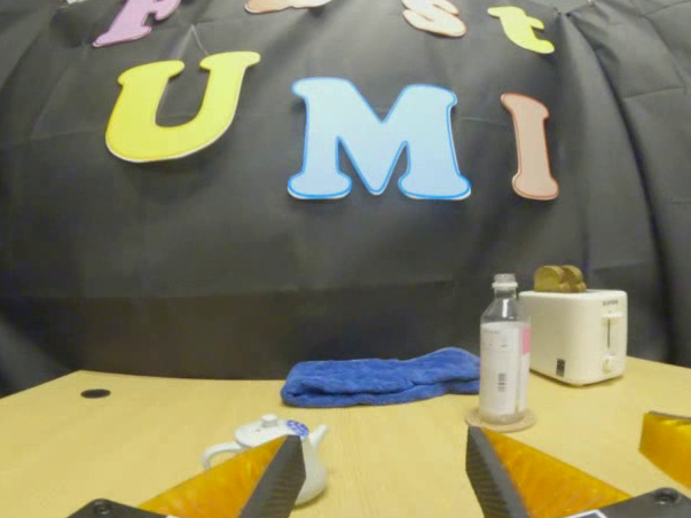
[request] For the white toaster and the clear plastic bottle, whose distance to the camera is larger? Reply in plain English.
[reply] From the camera's viewpoint, the farther of the white toaster and the clear plastic bottle is the white toaster.
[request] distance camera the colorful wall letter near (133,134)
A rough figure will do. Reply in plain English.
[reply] The distance from the camera to the colorful wall letter near (133,134) is 601mm.
